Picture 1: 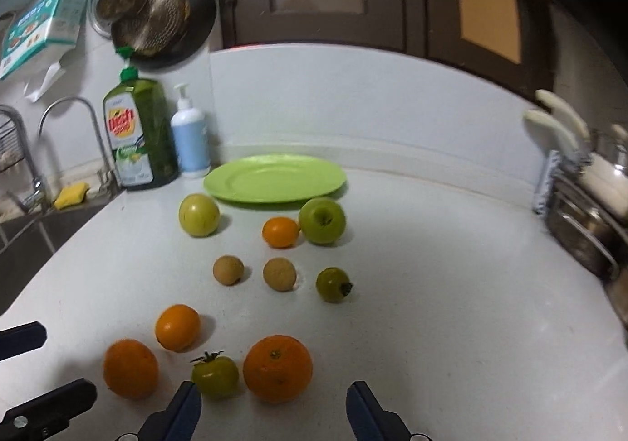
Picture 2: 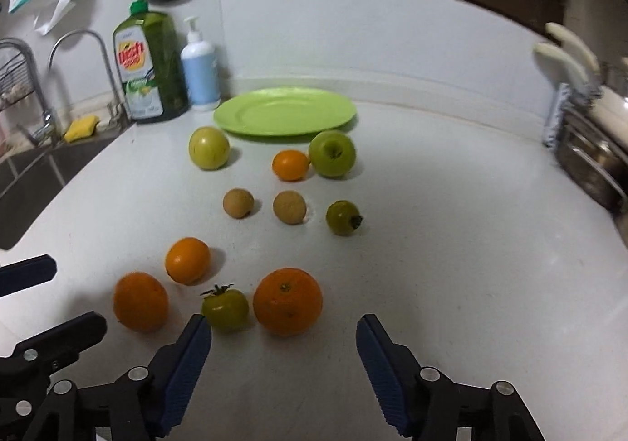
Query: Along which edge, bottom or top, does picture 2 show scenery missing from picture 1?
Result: Bottom.
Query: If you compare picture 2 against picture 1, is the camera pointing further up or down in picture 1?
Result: Up.
